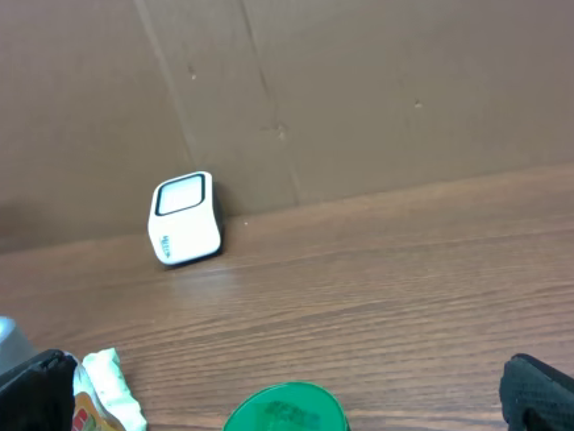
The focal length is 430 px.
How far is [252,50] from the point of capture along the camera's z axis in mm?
574

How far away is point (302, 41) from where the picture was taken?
1.817ft

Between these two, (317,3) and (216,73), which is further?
(216,73)

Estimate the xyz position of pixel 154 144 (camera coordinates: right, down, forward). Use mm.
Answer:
(-207, -111, 673)

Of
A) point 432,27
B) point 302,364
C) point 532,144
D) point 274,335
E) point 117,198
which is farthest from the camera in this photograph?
point 117,198

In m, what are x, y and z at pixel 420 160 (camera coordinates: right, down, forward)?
(0.187, -0.077, 0.592)

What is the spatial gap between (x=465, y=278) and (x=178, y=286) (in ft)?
1.10

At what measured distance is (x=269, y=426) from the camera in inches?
8.25

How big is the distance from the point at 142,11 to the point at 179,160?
0.21 m

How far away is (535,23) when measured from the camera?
489mm

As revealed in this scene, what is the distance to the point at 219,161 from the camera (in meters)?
0.66

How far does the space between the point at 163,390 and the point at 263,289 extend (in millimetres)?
149

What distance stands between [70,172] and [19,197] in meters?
0.14

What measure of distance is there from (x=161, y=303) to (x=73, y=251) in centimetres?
33.5

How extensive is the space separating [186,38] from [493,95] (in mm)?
412

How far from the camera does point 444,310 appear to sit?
36.6 cm

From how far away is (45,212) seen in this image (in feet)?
2.61

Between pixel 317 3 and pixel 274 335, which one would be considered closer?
pixel 274 335

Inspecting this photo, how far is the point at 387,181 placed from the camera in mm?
617

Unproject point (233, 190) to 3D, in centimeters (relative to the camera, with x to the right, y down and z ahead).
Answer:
(-8.4, -4.0, 67.9)

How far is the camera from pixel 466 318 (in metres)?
0.35

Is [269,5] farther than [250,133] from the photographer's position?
No

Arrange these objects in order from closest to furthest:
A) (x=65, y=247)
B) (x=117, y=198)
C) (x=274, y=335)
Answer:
(x=274, y=335), (x=117, y=198), (x=65, y=247)
